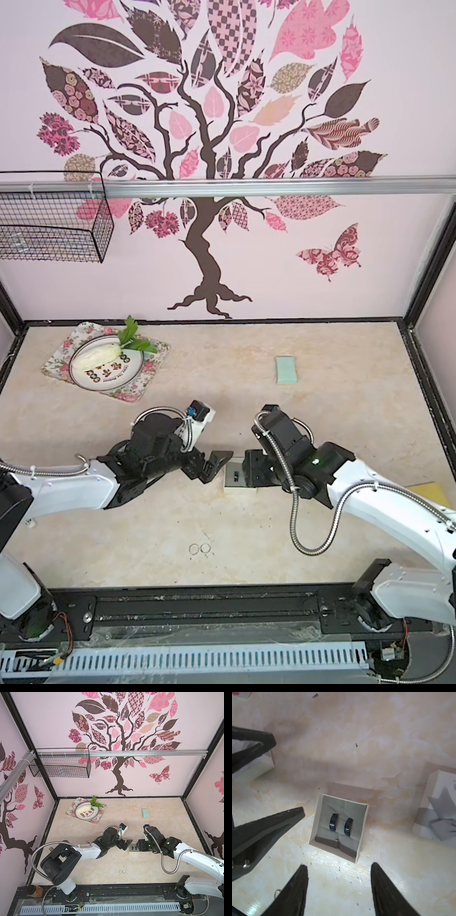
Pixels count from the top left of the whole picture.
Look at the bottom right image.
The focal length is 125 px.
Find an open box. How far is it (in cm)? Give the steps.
Position in the image: (316, 820)
Edge pixels: (313, 823), (363, 833)
Size in pixels = sqrt((363 - 313)^2 + (833 - 823)^2) = 51 px
True size: about 7.9 cm
Distance from the camera = focal length * true size / size in pixels = 125 * 7.9 / 51 = 19.4 cm
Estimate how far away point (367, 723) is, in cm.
19.6
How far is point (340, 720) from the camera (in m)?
0.211
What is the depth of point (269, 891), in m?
0.237
